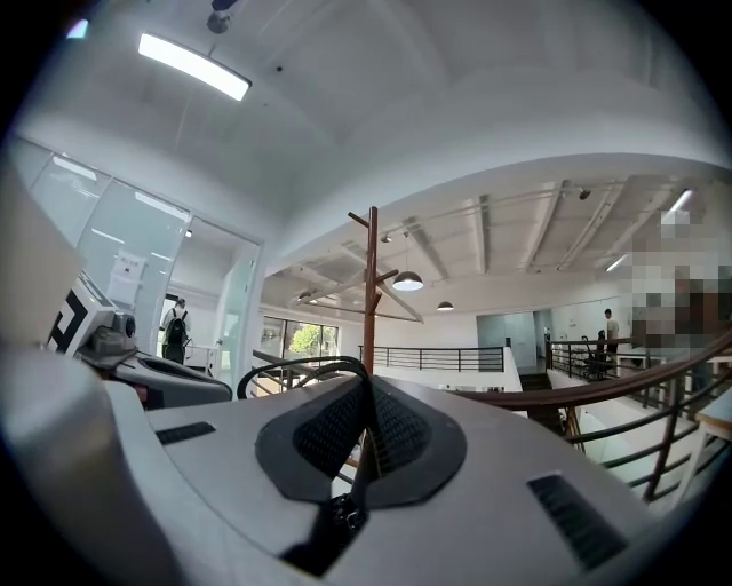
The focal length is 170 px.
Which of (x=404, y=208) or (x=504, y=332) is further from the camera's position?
(x=504, y=332)

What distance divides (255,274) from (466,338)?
650.2 centimetres

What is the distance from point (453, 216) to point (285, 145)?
333.6 centimetres

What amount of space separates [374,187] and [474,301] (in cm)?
567.4

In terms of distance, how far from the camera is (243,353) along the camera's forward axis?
174.1 centimetres

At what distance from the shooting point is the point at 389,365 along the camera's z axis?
702.4cm

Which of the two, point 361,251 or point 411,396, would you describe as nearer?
point 411,396

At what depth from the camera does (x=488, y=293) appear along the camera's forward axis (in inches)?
207.66

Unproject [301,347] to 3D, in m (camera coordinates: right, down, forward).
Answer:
(-2.552, 2.153, 6.172)

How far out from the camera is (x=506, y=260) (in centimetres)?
433.7

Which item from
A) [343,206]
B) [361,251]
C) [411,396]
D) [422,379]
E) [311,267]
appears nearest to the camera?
[411,396]

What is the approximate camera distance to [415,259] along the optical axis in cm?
475.9

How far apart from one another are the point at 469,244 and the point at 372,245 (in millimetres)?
4465

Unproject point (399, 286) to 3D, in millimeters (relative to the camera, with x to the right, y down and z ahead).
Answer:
(553, -75, 3000)

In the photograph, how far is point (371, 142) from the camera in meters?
1.671

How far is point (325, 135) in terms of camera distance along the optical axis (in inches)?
70.13

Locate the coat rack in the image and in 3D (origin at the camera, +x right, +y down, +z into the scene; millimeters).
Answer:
(371, 285), at (9, -18, 569)

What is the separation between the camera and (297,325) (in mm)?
6242
